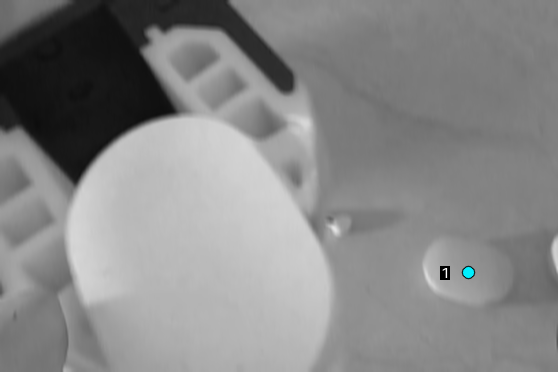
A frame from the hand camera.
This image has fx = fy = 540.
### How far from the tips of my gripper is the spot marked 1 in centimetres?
30.1 cm

